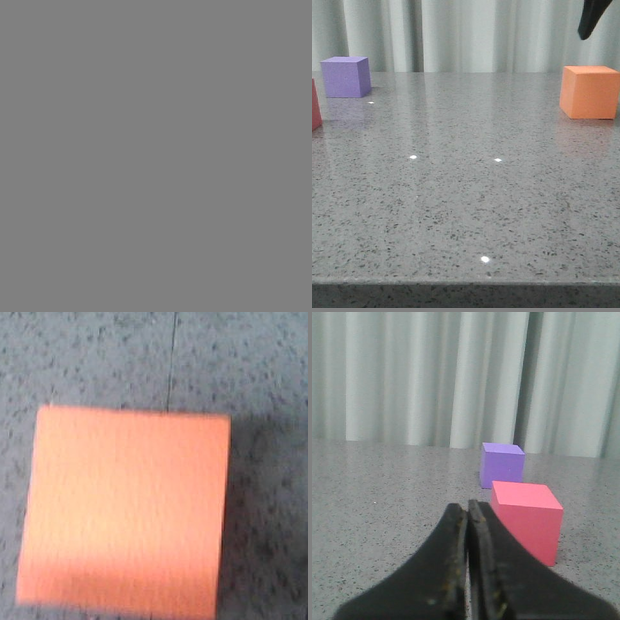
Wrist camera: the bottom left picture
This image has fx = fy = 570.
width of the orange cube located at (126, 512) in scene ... 6.1 cm
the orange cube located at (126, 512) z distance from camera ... 17.2 cm
